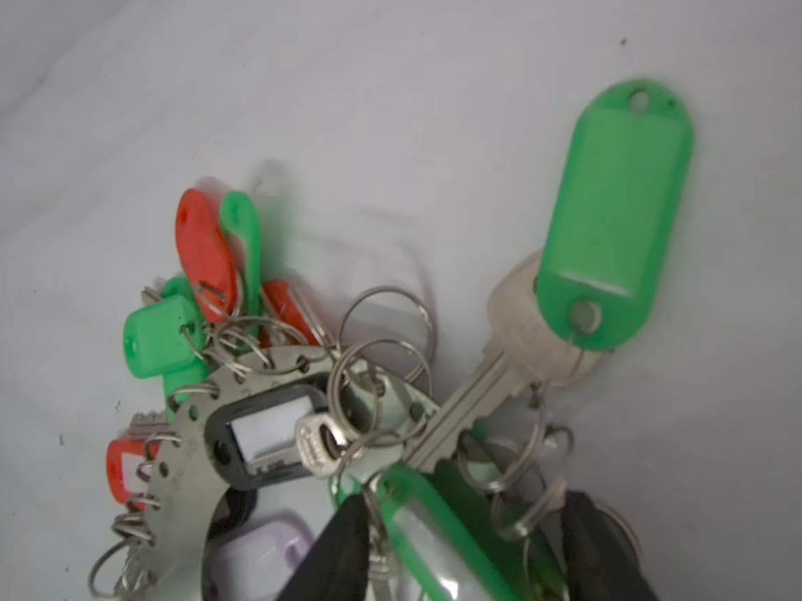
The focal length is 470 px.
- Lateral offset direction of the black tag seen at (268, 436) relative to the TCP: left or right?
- Left.
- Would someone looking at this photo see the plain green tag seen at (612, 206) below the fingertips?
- No.
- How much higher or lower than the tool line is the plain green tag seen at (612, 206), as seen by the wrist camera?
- 0.058 m up.
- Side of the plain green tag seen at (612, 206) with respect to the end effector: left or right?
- Right.
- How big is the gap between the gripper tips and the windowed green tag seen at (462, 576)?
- 0.012 m.
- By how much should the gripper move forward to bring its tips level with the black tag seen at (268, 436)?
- 0.027 m.
